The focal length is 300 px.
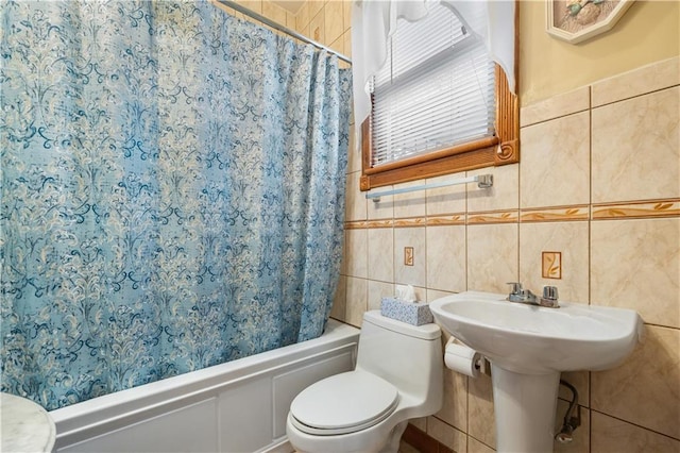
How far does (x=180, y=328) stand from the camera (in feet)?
4.17

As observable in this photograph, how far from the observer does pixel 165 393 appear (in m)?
1.11

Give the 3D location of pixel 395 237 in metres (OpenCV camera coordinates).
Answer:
(0.29, 0.06, 1.55)

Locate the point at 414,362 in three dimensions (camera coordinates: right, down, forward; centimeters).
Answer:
(31, 57, 124)

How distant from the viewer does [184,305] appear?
1.27m

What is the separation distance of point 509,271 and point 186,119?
4.75 feet

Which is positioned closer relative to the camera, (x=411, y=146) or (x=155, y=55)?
(x=155, y=55)

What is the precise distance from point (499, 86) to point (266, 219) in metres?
1.16

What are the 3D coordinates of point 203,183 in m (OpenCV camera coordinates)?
(-0.60, -0.19, 1.32)

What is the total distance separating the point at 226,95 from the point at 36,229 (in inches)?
34.8

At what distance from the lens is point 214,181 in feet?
4.42

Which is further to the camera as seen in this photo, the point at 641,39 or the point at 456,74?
the point at 456,74

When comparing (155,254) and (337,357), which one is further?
(337,357)

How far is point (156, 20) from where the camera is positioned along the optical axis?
3.98 ft

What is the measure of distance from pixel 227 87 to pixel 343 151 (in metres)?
0.73

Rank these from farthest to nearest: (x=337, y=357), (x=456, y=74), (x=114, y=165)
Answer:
(x=337, y=357) > (x=456, y=74) > (x=114, y=165)

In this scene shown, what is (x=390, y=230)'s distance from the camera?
62.3 inches

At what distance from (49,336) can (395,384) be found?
1.30 metres

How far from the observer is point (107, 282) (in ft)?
3.62

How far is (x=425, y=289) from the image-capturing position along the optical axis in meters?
1.40

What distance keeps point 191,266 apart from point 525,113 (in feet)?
4.76

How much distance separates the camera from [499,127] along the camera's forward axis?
3.73 feet

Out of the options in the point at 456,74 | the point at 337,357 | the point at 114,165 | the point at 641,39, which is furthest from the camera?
the point at 337,357
